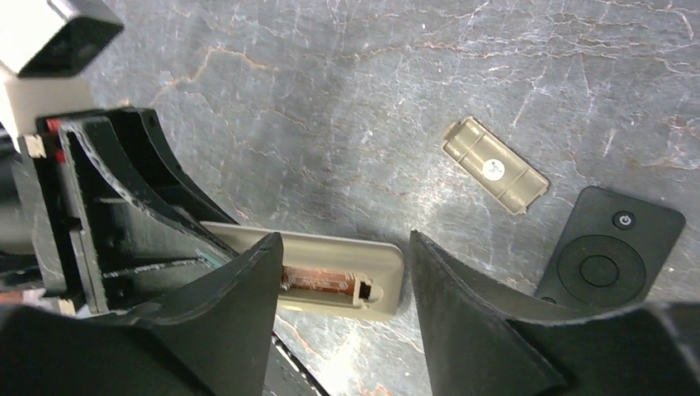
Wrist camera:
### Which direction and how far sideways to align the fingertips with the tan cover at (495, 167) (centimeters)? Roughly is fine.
Just about 8 centimeters right.

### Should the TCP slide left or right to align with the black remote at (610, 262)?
I'd say right.

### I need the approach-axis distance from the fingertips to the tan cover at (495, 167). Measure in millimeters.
53 millimeters.

